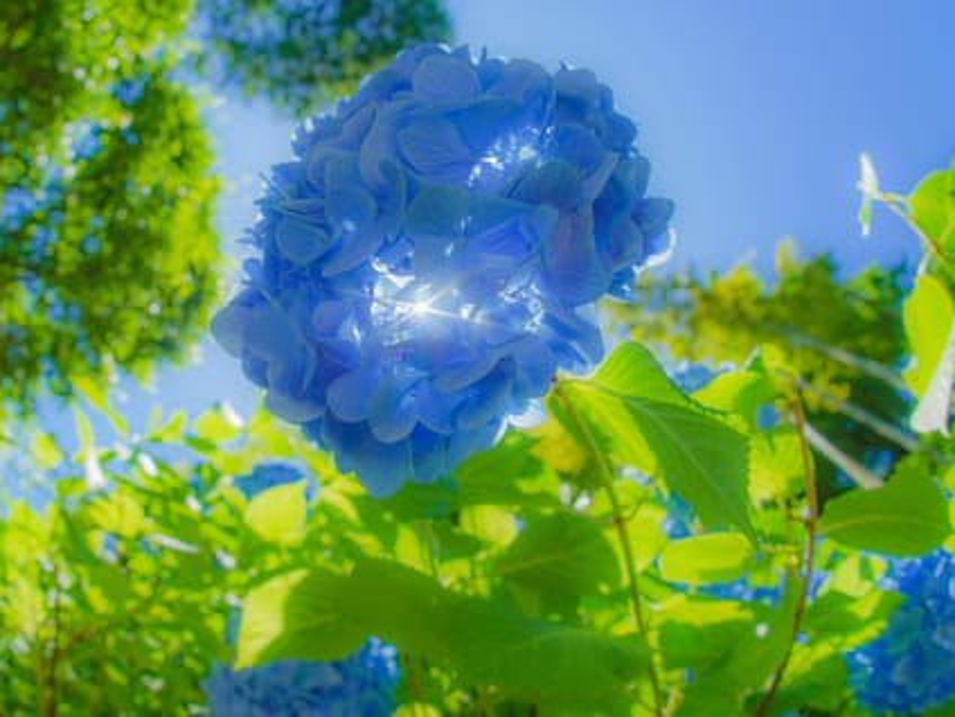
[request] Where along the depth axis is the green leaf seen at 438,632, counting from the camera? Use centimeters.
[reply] 65.6
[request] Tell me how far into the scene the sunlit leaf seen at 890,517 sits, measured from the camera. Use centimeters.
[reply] 67.8
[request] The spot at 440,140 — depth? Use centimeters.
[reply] 59.9
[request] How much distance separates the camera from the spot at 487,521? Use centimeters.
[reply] 81.1
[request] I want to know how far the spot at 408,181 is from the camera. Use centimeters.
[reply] 59.1
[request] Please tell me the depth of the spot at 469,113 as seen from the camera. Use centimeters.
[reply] 60.5
